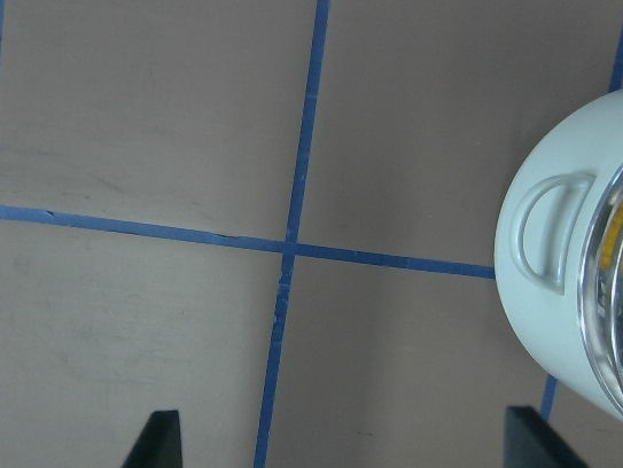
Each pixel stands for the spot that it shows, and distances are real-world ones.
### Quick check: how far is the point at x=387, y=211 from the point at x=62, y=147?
about 0.258 m

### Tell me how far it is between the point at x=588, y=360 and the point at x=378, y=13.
about 0.283 m

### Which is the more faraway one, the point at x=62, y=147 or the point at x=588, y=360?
the point at x=62, y=147

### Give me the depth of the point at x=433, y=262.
about 0.437 m

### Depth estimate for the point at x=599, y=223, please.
about 0.302 m

